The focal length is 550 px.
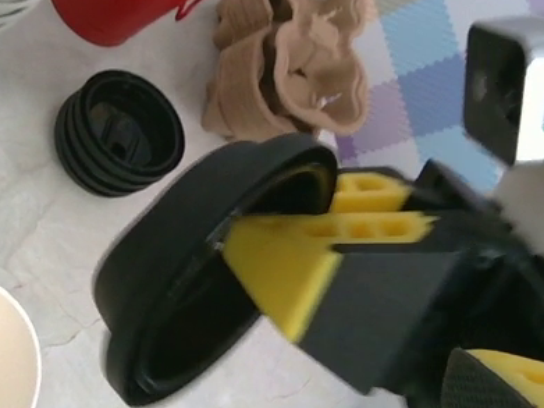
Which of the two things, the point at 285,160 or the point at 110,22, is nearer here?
the point at 285,160

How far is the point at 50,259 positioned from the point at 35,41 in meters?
0.170

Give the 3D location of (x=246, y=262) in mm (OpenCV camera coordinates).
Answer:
(-8, 19, 178)

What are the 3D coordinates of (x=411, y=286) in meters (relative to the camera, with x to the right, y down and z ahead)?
(0.041, 0.024, 0.168)

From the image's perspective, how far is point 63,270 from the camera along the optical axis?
383 mm

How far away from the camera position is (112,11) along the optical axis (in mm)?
412

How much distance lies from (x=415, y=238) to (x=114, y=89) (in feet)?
0.979

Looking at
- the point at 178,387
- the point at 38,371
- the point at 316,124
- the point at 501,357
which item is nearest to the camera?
the point at 501,357

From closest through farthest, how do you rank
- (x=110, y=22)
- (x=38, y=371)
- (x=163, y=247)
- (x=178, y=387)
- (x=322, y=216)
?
(x=163, y=247), (x=178, y=387), (x=322, y=216), (x=38, y=371), (x=110, y=22)

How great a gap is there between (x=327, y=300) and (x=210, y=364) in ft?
0.137

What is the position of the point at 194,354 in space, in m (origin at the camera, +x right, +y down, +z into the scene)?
(-0.024, 0.045, 0.165)

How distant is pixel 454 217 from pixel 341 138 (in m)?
0.651

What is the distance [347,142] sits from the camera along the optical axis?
82.1 cm

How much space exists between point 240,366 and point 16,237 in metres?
0.242

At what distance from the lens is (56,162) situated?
0.395m

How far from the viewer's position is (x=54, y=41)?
41.6cm

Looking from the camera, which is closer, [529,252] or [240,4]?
[529,252]

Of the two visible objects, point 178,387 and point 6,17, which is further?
point 6,17

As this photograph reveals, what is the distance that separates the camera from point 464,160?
0.732 metres

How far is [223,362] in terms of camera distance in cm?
48.9

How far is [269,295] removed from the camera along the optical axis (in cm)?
17.5

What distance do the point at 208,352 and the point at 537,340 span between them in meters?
0.097

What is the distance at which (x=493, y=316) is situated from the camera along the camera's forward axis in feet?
0.595
